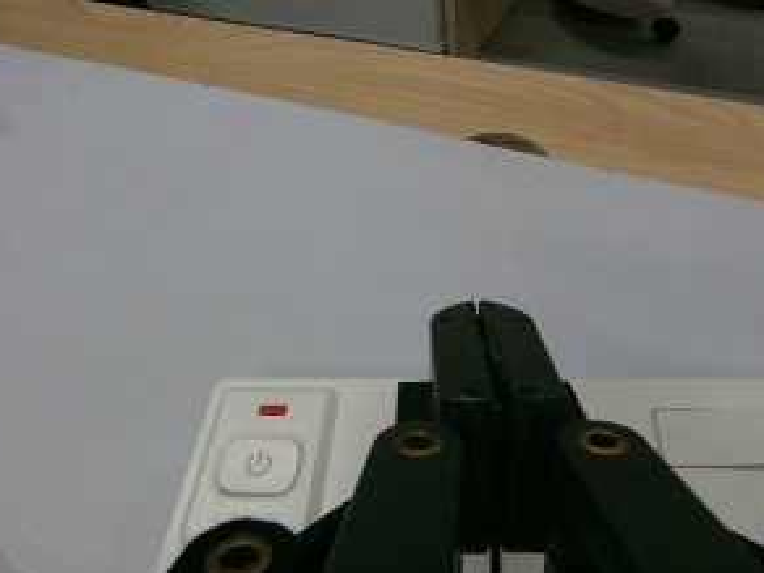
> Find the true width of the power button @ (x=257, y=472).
approx. 1.2 centimeters
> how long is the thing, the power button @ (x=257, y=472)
approx. 1.7 centimeters
